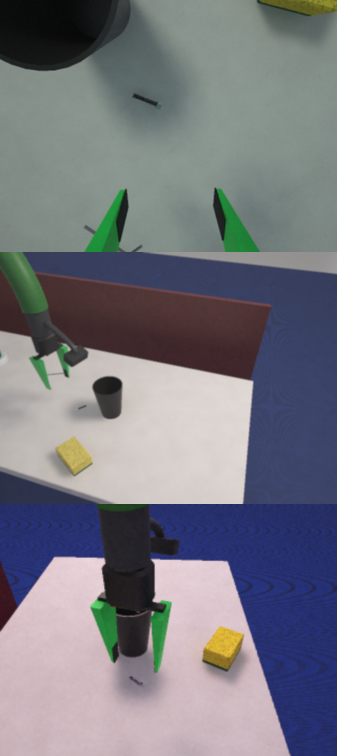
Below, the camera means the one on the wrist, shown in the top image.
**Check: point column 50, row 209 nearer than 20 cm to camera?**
No

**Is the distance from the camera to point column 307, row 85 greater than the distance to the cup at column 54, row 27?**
Yes

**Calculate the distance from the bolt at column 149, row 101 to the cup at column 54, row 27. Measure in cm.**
Somewhere around 10.7 cm.

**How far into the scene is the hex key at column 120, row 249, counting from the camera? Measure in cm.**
It's roughly 32.1 cm from the lens.

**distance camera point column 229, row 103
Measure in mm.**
I'd say 240 mm.

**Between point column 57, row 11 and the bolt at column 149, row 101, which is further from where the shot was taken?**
Farther: the bolt at column 149, row 101

